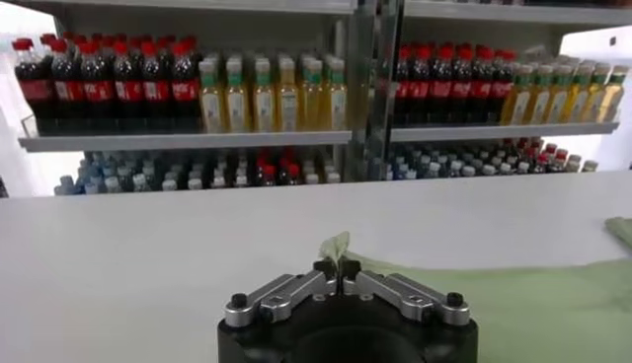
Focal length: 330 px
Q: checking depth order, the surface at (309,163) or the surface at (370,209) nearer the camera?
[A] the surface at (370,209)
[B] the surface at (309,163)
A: A
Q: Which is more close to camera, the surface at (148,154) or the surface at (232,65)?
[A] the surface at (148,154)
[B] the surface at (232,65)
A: B
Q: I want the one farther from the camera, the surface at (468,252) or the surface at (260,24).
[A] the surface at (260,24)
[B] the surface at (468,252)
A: A
